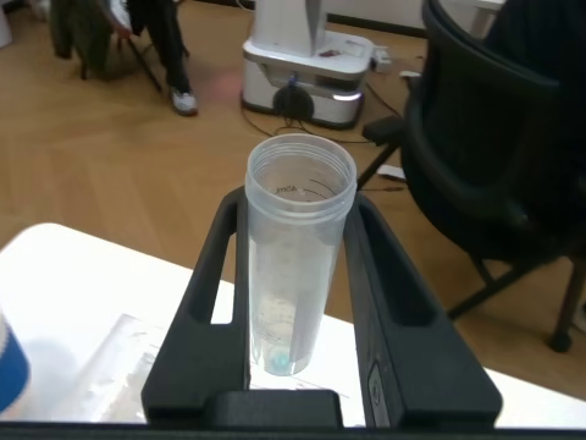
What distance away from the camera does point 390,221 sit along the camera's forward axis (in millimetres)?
1496

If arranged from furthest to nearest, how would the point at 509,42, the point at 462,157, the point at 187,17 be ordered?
the point at 187,17 > the point at 462,157 > the point at 509,42

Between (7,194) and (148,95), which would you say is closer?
(7,194)

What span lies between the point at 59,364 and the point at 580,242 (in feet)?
2.682

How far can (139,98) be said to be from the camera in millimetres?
1933

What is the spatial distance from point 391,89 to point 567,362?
1565 millimetres

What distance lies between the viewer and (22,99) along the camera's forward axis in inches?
72.25

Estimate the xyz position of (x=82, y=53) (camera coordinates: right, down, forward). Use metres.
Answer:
(-1.049, -0.832, 1.869)

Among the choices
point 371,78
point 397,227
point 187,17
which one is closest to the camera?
point 397,227

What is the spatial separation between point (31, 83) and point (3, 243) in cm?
113.2

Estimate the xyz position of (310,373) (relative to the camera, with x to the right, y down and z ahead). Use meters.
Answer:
(0.014, 0.128, 0.332)

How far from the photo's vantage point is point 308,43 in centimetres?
169.3

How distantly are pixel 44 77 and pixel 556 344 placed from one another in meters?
2.499

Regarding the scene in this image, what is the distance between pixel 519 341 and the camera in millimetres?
1200

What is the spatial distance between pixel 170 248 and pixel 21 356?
104.3 cm

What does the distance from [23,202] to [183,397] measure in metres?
1.636

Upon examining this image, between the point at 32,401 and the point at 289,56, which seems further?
the point at 289,56

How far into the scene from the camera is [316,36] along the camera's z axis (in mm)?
1717

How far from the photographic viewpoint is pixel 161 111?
186.2 centimetres

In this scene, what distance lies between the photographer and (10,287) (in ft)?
1.155

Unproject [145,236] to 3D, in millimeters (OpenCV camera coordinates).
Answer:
(-509, 57, 1327)

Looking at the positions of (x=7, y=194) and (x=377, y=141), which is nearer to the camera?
(x=7, y=194)

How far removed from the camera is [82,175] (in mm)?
1507
